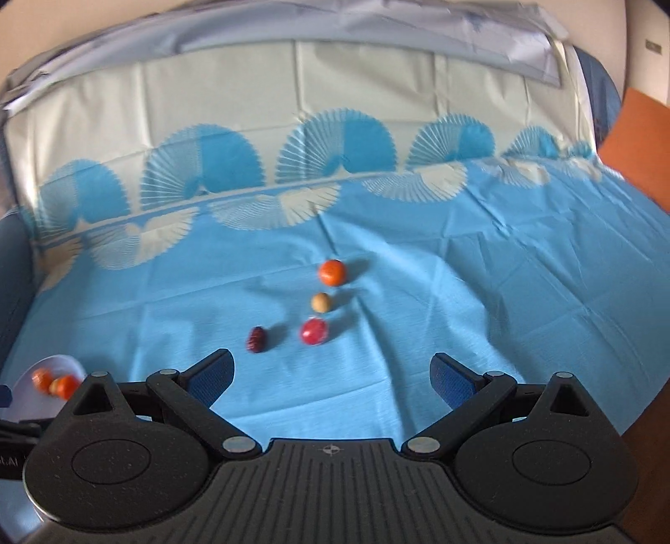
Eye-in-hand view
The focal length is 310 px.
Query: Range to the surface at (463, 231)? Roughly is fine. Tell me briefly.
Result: Roughly 49cm.
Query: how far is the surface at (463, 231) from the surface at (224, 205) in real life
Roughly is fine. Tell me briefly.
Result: Roughly 46cm.
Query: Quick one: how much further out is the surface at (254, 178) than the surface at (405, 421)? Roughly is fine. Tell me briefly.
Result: Estimated 34cm.
